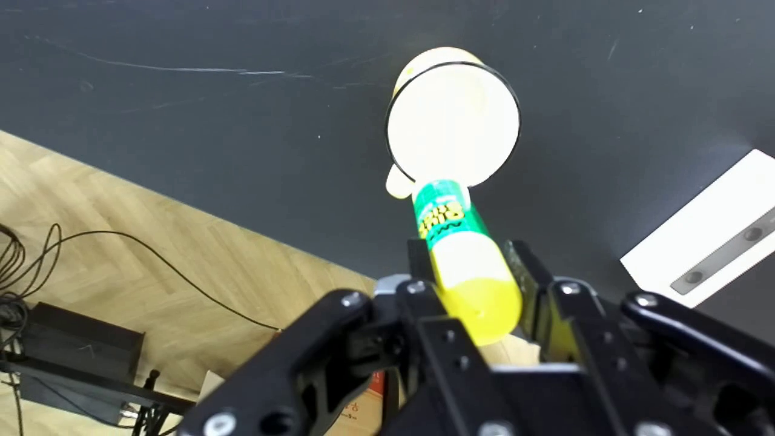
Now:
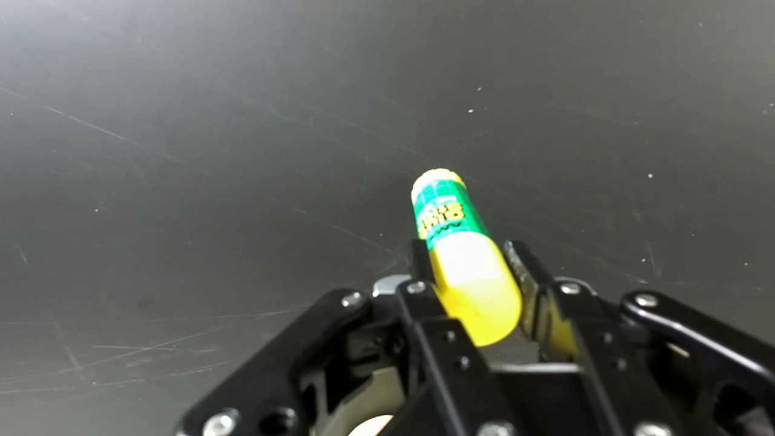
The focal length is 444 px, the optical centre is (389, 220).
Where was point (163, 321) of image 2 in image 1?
out of view
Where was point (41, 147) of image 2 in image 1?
out of view
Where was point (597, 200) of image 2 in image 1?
out of view
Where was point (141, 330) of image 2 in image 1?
out of view
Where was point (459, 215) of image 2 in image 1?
moved
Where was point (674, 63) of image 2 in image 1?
out of view
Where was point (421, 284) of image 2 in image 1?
on the gripper
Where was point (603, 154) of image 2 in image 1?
out of view
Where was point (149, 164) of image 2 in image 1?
out of view
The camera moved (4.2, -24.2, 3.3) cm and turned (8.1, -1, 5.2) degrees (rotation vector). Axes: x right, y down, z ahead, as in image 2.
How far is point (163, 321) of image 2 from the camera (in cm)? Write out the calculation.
Match in image 1: out of view, so can't triangulate
Depth by eye ≈ 31.5 cm
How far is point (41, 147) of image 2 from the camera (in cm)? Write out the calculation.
Match in image 1: out of view, so can't triangulate
Depth by eye ≈ 26.5 cm
